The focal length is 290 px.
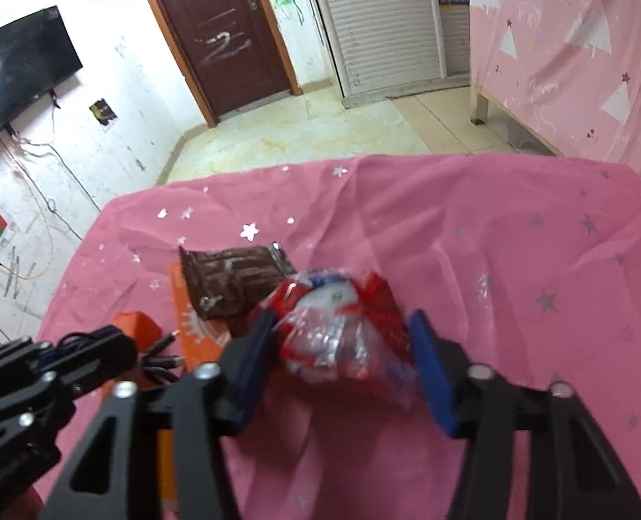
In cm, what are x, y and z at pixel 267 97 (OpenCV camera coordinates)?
(-49.2, -141.8, 225.8)

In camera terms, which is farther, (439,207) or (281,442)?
(439,207)

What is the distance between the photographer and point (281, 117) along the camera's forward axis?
79.73 inches

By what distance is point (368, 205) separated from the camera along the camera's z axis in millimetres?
172

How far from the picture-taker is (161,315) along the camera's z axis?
171 millimetres

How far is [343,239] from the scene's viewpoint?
16.3 centimetres

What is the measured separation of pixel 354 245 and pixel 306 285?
0.053 metres

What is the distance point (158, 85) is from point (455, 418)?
2850 millimetres

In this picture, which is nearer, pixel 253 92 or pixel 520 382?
pixel 520 382

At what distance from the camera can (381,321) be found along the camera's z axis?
0.343 feet

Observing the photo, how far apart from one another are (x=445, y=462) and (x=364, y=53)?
201.2cm

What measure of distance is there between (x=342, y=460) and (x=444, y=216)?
13.3cm

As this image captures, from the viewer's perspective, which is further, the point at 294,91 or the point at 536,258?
the point at 294,91

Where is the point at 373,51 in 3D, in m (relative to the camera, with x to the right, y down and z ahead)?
(0.312, -1.337, 1.500)

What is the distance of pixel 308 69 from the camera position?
2074 mm

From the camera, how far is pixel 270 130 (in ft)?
6.329

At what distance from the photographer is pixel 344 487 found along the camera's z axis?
0.090 m
